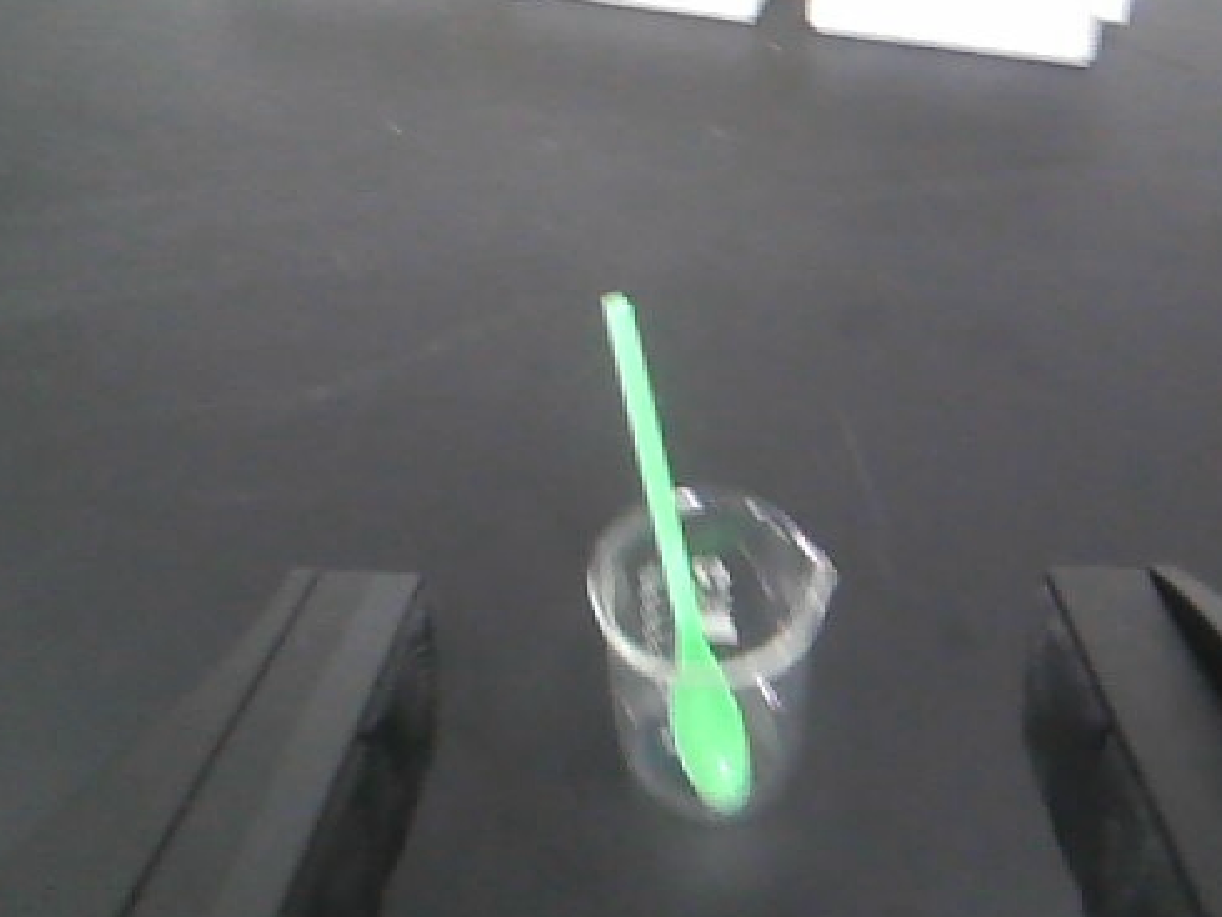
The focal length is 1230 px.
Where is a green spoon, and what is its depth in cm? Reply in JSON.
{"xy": [705, 718], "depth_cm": 25.5}
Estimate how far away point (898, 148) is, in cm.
50.3
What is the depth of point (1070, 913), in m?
0.268
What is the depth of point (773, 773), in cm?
28.5
